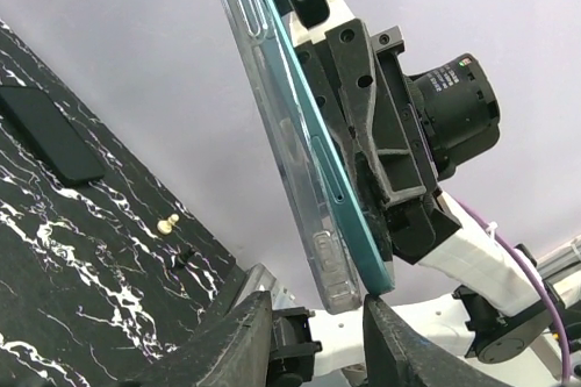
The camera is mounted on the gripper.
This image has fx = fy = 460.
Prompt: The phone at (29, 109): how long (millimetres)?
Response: 154

